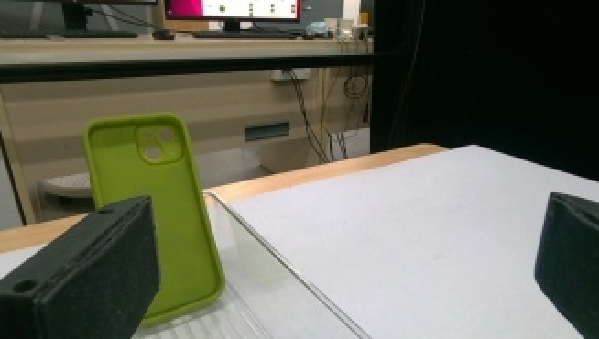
6 inches: is point x=129, y=222 farther than that from the camera?
A. Yes
B. No
B.
distance camera point x=195, y=134
A. 61.4 inches
B. 33.3 inches
C. 113.4 inches
D. 18.0 inches
A.
Say the depth of the tray at x=283, y=332.
A. 11.1 inches
B. 3.4 inches
C. 6.1 inches
A.
the depth at point x=466, y=165?
A. 24.5 inches
B. 10.6 inches
C. 16.1 inches
D. 7.0 inches
A.
